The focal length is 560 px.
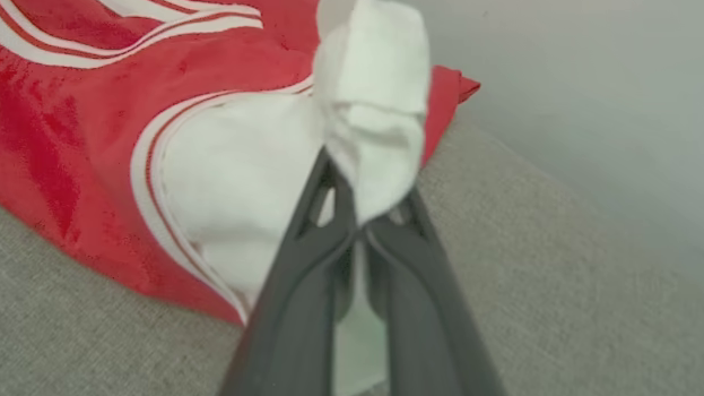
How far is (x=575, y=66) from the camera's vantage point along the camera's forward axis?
16.24 inches

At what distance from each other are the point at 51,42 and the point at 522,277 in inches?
9.98

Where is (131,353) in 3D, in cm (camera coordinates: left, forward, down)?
(7.8, 20.1, 5.4)

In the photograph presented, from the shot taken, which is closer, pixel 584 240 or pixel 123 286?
pixel 123 286

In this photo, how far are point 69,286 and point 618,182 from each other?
424 millimetres

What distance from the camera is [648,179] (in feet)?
1.481

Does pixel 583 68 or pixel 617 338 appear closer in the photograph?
pixel 617 338

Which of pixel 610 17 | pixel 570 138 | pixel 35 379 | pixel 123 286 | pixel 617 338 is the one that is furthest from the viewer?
pixel 570 138

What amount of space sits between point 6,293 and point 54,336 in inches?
0.94

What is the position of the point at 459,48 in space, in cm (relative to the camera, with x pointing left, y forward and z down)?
(-9.0, 44.9, -12.6)

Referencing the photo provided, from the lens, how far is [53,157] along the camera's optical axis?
8.69 inches

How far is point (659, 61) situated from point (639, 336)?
0.204m

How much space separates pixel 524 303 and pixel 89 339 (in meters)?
0.190

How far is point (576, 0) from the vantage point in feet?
1.238

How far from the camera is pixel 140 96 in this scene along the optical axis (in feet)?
0.746

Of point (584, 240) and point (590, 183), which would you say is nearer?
point (584, 240)

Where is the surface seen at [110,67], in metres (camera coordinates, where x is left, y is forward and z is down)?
(0.109, 0.240, -0.059)

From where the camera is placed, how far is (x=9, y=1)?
0.803ft

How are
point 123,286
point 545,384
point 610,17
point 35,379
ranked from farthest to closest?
1. point 610,17
2. point 545,384
3. point 123,286
4. point 35,379

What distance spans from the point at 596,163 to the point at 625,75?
9.0 cm

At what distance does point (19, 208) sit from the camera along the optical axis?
21.0 centimetres

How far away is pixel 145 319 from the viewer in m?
0.207

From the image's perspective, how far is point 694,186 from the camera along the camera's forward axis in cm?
43.5
